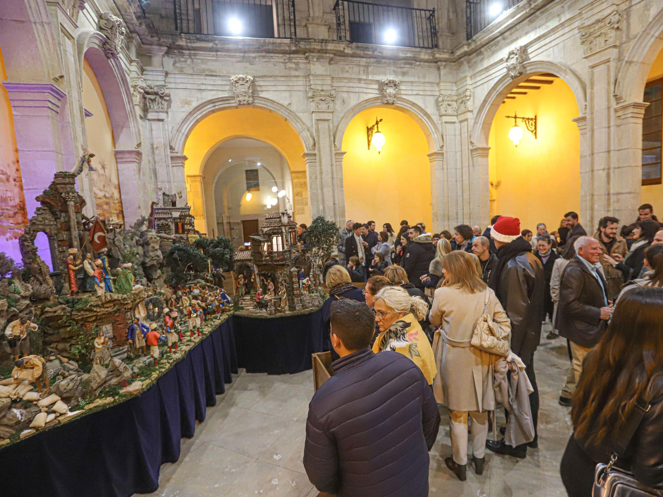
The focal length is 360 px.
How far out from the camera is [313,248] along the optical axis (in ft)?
25.3

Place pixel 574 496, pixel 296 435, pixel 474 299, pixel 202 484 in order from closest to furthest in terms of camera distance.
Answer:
pixel 574 496
pixel 474 299
pixel 202 484
pixel 296 435

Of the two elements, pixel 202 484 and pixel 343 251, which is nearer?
pixel 202 484

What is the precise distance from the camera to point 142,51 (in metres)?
9.58

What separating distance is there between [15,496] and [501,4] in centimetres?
1408

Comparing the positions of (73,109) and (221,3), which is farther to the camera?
(221,3)

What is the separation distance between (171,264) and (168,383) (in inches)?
107

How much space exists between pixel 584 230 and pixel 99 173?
8657 mm

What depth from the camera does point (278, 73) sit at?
1060 cm

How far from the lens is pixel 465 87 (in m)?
11.6

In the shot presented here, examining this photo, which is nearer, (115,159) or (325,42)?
(115,159)

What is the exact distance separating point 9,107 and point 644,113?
12515 mm

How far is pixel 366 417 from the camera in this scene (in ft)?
4.87

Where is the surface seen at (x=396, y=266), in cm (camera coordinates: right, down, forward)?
(61, 17, 330)

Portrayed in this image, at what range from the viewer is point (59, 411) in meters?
2.65

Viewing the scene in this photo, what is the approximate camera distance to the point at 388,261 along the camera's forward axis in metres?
8.35

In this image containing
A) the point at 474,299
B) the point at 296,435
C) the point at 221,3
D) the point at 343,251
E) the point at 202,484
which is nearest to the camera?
the point at 474,299

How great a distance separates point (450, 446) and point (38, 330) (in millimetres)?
3856

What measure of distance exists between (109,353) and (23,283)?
0.89m

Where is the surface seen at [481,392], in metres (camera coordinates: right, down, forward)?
(1.17, 1.12, 2.71)

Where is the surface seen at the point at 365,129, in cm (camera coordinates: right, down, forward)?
(140, -486, 1455)

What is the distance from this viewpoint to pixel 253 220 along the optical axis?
17510 mm

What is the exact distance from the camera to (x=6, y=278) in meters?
3.06
